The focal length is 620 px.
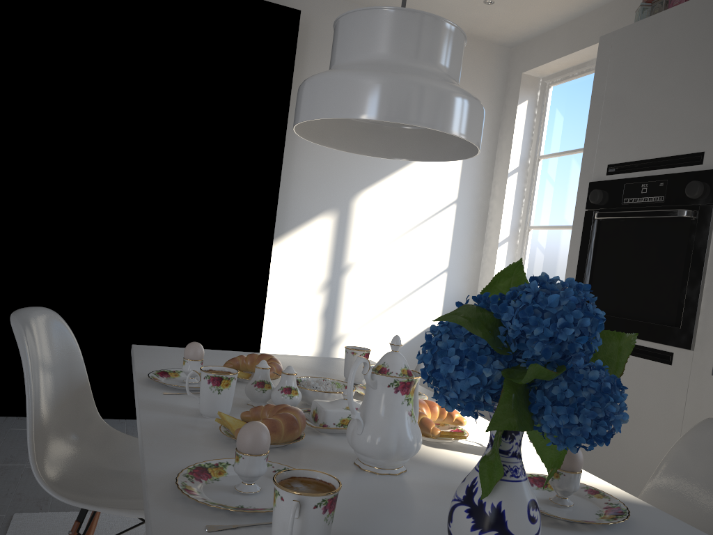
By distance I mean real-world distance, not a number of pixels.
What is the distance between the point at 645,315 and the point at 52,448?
6.50 feet

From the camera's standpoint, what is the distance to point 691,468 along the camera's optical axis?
123 cm

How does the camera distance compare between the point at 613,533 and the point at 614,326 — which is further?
the point at 614,326

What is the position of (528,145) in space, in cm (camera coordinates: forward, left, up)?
(412, -115, 97)

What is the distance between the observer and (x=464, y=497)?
0.72 metres

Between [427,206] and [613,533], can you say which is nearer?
[613,533]

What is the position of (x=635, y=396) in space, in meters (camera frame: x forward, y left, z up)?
(2.28, -1.03, -0.39)

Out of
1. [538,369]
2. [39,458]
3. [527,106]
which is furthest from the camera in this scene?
[527,106]

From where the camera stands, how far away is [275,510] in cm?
68

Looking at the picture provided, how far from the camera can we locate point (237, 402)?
1372 millimetres

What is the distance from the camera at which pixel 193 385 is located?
4.84 ft

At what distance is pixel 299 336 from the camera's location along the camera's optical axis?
3.86 m

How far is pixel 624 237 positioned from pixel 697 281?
1.30 ft

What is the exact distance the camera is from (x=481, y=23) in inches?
151

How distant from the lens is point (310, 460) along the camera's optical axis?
105 cm

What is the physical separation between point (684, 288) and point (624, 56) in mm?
1016

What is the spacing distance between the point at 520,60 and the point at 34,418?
3.75 metres

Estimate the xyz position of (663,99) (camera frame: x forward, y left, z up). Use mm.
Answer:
(2298, -1143, 714)

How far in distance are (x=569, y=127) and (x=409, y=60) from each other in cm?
307

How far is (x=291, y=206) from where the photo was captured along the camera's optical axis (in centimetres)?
376

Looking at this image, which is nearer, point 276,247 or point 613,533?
point 613,533

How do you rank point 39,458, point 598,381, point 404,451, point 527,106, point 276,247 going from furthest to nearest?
point 527,106 > point 276,247 > point 39,458 > point 404,451 > point 598,381

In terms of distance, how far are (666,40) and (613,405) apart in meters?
2.17
